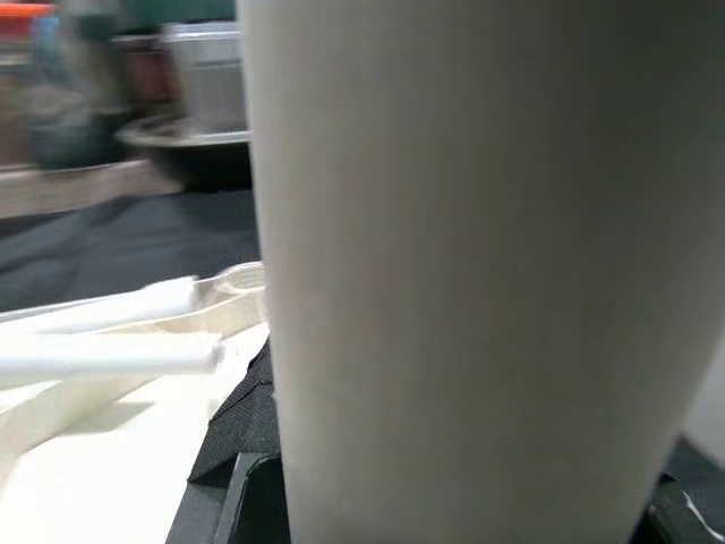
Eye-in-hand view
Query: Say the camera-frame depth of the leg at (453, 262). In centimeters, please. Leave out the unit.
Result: 4.5
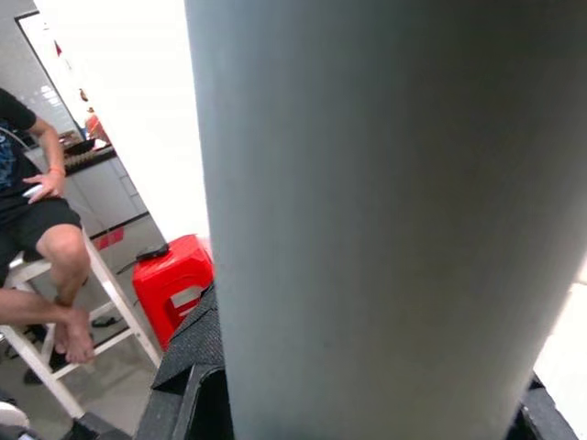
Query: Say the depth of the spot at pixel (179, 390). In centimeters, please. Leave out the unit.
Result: 6.6
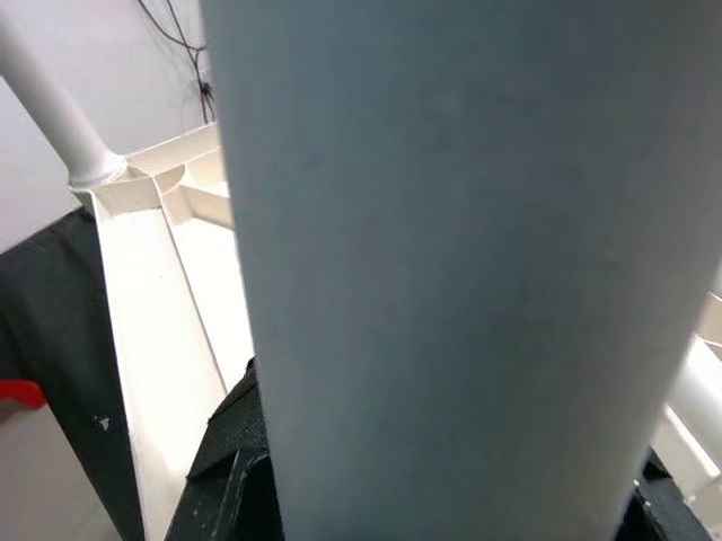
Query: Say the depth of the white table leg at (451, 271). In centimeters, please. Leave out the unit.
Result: 4.6
